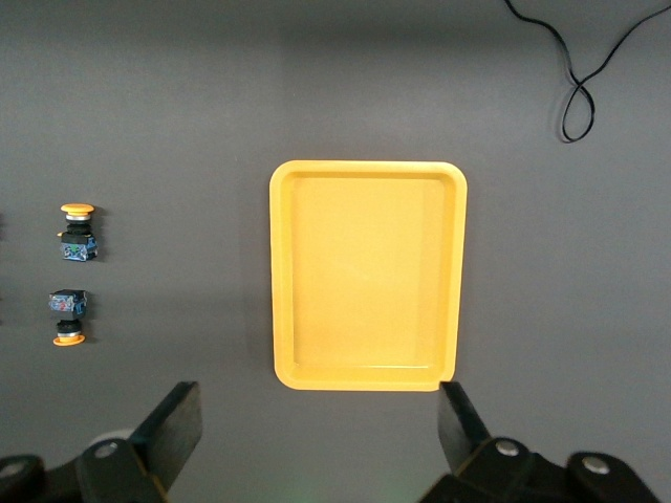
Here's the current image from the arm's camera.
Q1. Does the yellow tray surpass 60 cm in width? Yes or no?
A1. no

